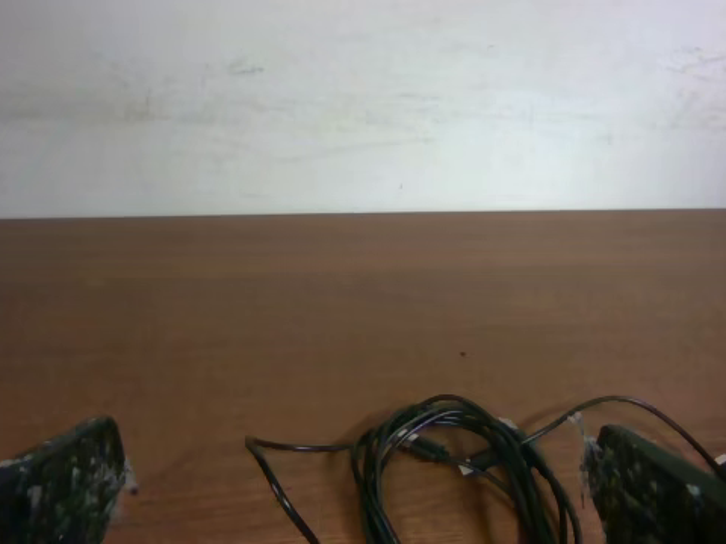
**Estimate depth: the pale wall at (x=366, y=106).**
57.7 cm.

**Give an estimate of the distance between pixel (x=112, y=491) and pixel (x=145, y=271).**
43.0 cm.

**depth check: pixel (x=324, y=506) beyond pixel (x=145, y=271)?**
No.

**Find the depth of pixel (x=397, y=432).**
29.7 cm.

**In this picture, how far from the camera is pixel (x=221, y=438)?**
30.9 cm.

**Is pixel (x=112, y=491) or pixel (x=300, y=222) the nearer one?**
Pixel (x=112, y=491).

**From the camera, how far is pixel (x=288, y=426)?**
32.1 cm.

